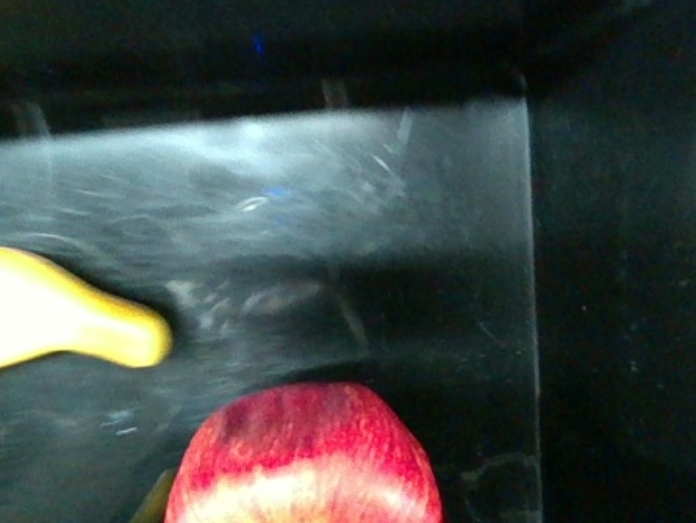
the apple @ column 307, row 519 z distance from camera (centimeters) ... 13
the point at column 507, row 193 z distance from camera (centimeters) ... 21
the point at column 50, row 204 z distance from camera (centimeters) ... 20
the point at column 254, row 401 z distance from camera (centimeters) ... 16
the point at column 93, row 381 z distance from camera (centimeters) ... 21
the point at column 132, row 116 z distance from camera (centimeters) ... 19
